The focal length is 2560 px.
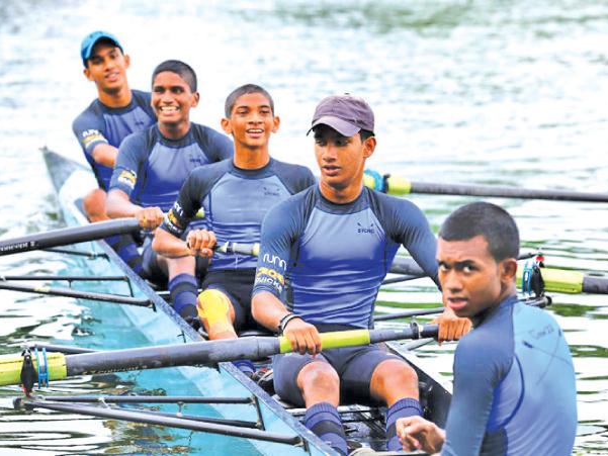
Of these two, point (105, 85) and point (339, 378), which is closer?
point (339, 378)

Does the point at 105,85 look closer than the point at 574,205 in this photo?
Yes

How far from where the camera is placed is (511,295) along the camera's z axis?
30.8 ft

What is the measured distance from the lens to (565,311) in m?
22.4

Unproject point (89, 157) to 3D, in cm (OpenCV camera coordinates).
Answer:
(-198, -65, 2361)

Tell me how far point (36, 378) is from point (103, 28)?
5634cm

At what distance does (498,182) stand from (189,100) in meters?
13.7

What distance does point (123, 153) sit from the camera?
68.3 ft

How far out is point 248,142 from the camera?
56.9 ft

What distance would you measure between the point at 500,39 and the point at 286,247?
49.0m

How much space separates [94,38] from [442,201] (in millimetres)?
9432

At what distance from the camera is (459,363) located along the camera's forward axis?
907cm

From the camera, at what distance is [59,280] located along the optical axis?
23844mm

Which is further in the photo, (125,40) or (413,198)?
(125,40)

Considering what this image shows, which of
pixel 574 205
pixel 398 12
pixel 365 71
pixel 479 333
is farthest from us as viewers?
pixel 398 12

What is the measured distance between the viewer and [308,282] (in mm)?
14399

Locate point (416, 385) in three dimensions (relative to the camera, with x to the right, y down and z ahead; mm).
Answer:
(591, 830, 13473)

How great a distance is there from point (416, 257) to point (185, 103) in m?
6.50

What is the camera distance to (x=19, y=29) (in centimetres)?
6981

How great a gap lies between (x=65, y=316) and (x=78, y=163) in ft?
24.4

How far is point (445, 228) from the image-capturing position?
374 inches

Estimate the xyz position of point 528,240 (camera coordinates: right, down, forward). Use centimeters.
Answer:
(242, 13, 2759)

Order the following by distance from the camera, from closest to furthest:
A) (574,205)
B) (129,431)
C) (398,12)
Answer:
(129,431) < (574,205) < (398,12)
